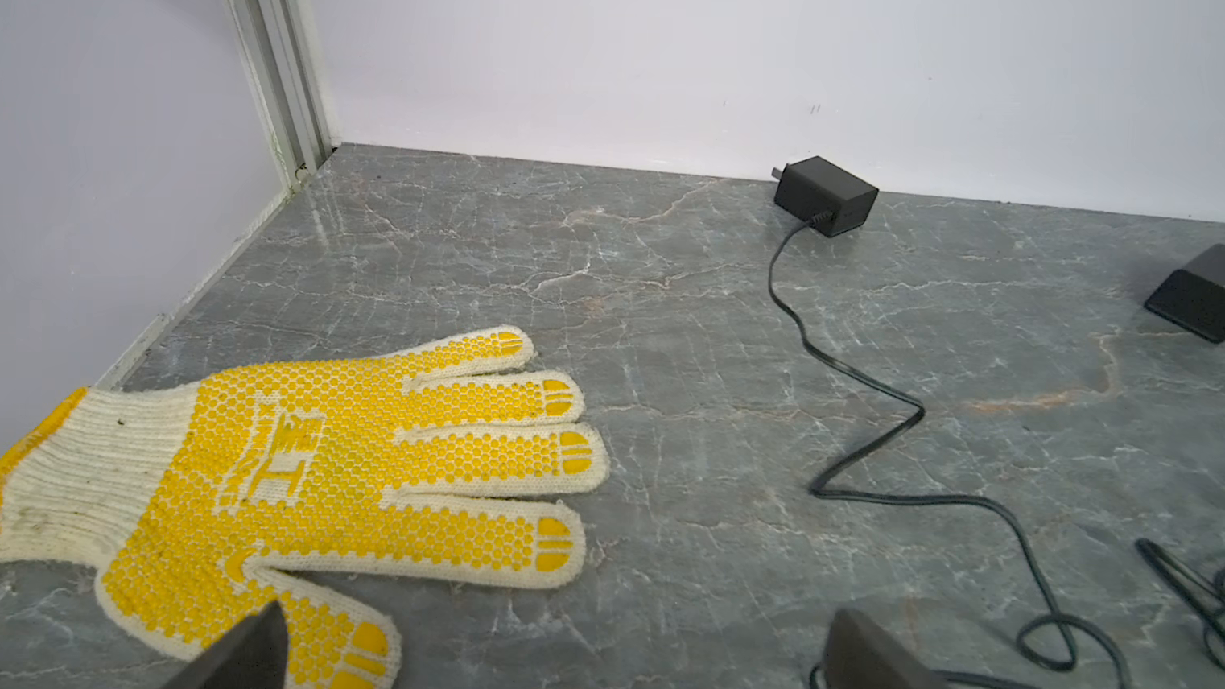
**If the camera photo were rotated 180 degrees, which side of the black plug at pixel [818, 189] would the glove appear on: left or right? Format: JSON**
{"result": "right"}

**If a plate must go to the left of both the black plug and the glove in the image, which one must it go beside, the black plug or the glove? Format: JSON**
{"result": "the glove"}

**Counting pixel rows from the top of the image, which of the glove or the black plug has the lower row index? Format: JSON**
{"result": "the black plug"}

